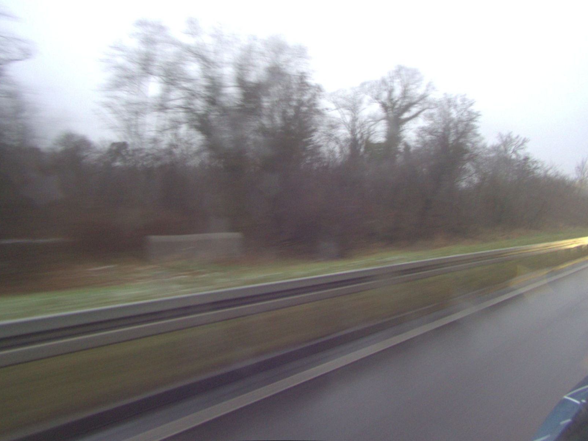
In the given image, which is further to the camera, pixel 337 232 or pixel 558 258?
pixel 337 232

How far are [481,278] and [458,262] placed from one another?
1353 millimetres

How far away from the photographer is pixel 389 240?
27540 mm

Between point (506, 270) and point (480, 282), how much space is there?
2.19 m

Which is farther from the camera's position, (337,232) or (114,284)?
(337,232)

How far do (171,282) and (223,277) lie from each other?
193 centimetres

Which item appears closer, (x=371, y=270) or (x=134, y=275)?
(x=371, y=270)

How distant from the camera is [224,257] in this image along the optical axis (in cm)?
1658

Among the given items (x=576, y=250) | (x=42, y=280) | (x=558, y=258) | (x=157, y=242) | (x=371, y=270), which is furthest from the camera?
(x=157, y=242)

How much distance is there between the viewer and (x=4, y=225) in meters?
10.5

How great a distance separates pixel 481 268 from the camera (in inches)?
369

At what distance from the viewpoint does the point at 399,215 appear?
1046 inches

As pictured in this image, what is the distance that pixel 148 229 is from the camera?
17371mm

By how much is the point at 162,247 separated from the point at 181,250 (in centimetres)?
95

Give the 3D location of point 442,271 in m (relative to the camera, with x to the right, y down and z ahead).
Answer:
(2.75, 0.91, 6.87)

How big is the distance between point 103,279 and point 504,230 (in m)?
38.0

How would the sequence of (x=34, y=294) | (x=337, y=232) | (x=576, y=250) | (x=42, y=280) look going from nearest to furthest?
(x=34, y=294)
(x=42, y=280)
(x=576, y=250)
(x=337, y=232)

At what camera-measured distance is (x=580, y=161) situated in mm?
66997

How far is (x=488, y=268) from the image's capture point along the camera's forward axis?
9429 mm

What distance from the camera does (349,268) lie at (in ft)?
25.6

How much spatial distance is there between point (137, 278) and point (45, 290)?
2.77m

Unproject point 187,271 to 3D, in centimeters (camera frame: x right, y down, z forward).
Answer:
(-406, 186, 1372)

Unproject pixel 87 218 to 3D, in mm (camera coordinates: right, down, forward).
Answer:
(-9350, -74, 16226)
